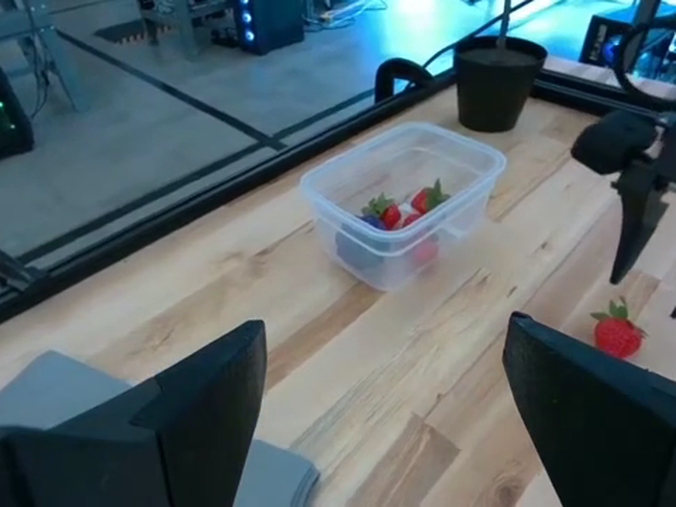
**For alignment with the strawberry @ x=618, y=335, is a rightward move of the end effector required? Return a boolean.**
True

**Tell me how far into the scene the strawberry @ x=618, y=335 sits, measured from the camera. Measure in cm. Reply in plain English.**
The distance between the lens and the strawberry @ x=618, y=335 is 34.4 centimetres.

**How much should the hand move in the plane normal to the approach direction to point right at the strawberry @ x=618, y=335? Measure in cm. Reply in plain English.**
To center the strawberry @ x=618, y=335 on the tool axis, the gripper moves 20.2 centimetres right and 11.8 centimetres down.

